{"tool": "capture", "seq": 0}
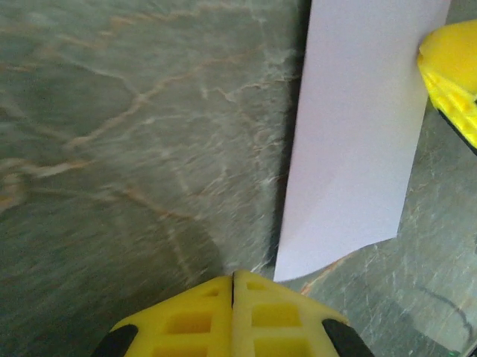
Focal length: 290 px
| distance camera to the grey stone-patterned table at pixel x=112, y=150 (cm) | 6.7 |
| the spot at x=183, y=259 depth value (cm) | 8.5 |
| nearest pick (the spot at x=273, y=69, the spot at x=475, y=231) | spot at x=273, y=69 |
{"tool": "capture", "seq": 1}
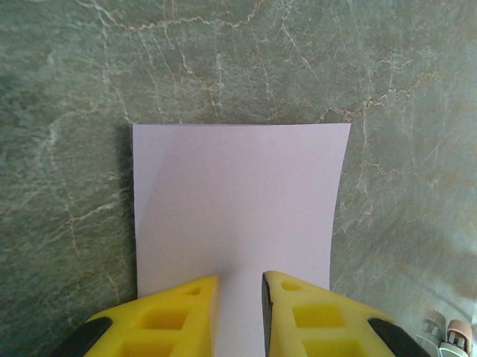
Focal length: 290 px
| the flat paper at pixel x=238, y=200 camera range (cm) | 9.6 |
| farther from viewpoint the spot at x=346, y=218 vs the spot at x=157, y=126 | spot at x=346, y=218 |
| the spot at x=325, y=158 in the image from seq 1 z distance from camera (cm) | 12.9 |
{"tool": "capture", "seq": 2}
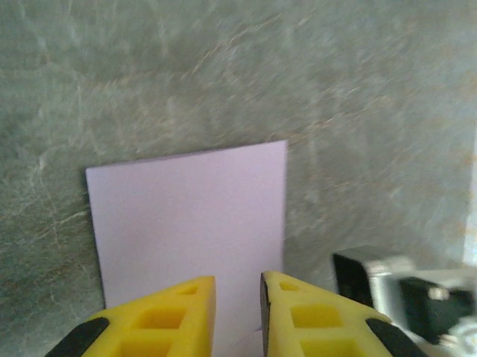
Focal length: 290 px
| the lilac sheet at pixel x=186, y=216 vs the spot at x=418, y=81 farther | spot at x=418, y=81 |
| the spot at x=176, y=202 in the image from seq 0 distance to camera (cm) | 7.9 |
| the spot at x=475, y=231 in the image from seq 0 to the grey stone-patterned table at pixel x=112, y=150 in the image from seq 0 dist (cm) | 30.3 |
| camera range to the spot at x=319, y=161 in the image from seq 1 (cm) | 12.6 |
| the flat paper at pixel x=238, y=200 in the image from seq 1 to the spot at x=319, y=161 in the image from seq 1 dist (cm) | 4.8 |
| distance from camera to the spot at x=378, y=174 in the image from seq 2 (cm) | 25.2 |
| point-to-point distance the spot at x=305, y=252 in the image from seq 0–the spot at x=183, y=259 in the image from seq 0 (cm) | 5.4 |
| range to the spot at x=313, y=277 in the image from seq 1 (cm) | 13.7 |
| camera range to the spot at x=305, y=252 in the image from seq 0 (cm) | 11.7 |
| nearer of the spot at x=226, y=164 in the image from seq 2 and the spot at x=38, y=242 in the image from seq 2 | spot at x=38, y=242 in the image from seq 2 |
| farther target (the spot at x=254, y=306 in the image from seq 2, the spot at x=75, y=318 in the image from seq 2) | spot at x=254, y=306 in the image from seq 2 |
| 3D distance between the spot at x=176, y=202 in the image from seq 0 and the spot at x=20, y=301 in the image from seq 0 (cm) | 4.0 |
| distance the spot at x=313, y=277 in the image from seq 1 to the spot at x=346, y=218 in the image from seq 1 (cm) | 3.6 |
